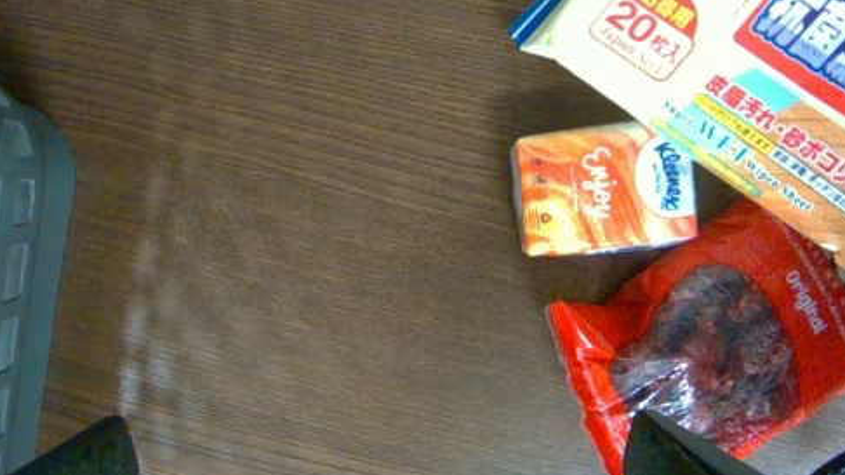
what side of the gripper is the red bag @ (731, 340) on, horizontally speaking, in this image?
A: left
B: right
Answer:
B: right
To bring the red bag @ (731, 340) over to the orange pack @ (600, 192), does the robot need to move it down or up in the image?
A: down
B: up
Answer:
B: up
To reach the orange pack @ (600, 192), which way would the red bag @ (731, 340) need to slide across the image, right or left?
A: left
B: right
Answer:
A: left
Would the fingertips overshoot the level of the orange pack @ (600, 192) were the gripper moved 8 cm forward along its axis?
A: No
B: Yes
Answer:
A: No
